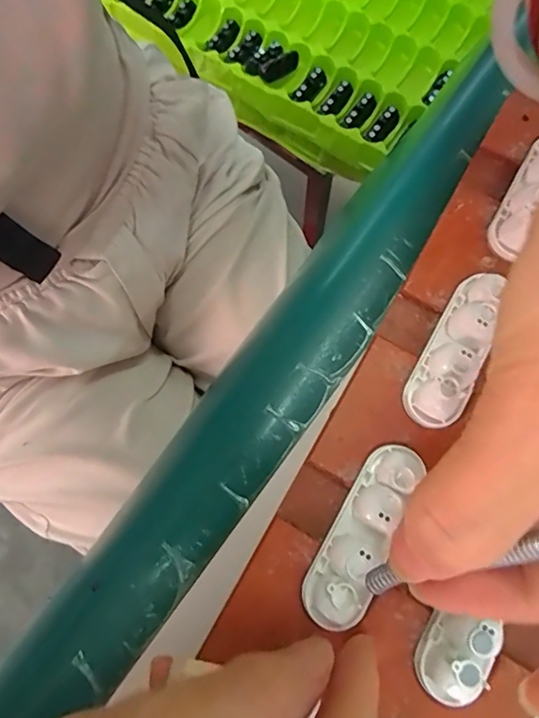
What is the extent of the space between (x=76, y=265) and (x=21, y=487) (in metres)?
0.16

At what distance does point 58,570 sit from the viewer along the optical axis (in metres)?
0.92

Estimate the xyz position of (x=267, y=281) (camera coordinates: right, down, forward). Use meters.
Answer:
(-0.002, -0.060, 0.388)

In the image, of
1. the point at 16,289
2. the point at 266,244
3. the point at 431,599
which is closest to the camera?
the point at 431,599

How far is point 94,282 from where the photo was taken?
1.105 feet

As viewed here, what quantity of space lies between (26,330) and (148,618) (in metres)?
0.22

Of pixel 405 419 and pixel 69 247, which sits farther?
pixel 69 247

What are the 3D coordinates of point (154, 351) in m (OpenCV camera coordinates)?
(-0.098, -0.006, 0.426)

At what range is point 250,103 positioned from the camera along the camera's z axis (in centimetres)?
57.5

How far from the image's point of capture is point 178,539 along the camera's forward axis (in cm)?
18.6

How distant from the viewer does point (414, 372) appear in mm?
182

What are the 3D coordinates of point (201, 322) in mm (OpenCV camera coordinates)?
(-53, -29, 394)

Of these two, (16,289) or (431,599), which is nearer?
(431,599)

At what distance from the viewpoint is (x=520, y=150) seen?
207mm

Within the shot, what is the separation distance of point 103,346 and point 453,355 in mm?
255

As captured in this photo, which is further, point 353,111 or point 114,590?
point 353,111

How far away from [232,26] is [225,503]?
60.0 cm

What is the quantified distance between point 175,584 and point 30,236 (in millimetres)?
219

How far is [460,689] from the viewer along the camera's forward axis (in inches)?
5.67

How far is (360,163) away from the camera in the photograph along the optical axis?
54.7cm

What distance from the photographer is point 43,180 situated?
299 millimetres

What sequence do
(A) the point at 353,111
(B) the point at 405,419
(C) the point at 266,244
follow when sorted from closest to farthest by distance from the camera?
(B) the point at 405,419
(C) the point at 266,244
(A) the point at 353,111

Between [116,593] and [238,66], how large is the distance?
563 millimetres
